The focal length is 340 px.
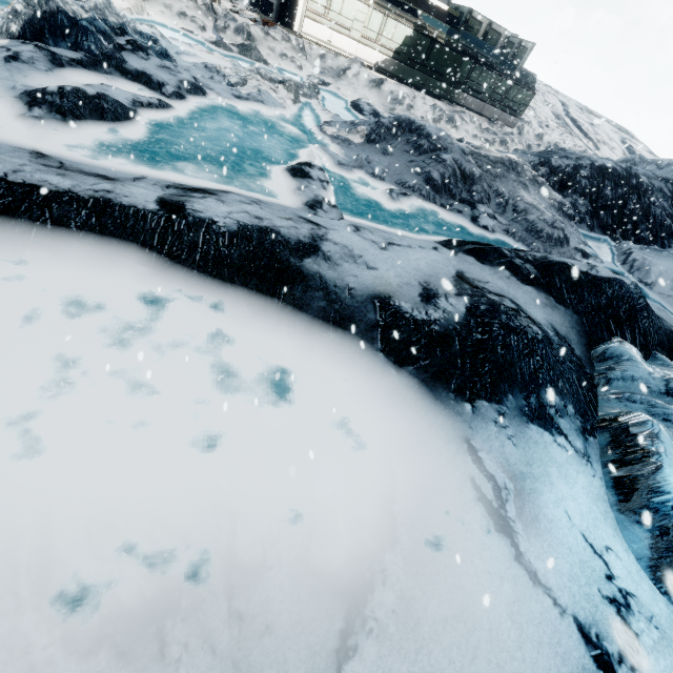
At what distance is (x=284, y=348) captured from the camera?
475 centimetres

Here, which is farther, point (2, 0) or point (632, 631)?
point (2, 0)

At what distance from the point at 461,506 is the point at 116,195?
651 cm

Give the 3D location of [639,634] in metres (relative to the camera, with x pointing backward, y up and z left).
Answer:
(-3.45, -3.06, -3.11)

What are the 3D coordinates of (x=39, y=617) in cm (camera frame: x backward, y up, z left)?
(-236, -198, 209)

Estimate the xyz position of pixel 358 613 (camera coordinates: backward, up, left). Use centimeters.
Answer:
(-293, -241, -19)

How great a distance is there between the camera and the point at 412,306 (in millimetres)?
5684

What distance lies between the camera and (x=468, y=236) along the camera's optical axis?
1077 cm

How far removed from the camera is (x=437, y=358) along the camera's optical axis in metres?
5.25

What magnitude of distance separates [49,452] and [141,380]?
1.03m

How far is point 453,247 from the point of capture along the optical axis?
8.39 meters

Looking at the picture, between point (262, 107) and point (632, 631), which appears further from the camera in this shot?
point (262, 107)

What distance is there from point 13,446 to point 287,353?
2.89 m

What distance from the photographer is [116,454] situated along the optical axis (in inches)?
127

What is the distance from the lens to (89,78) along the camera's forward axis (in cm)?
838

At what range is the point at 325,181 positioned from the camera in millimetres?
8852

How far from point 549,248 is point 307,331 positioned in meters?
10.5

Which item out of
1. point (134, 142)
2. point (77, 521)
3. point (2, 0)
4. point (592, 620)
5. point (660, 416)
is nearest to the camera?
point (77, 521)

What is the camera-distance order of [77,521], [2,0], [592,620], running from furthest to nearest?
[2,0] → [592,620] → [77,521]

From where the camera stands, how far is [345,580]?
122 inches

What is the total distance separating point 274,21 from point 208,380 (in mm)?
25318

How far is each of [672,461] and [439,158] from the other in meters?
10.5
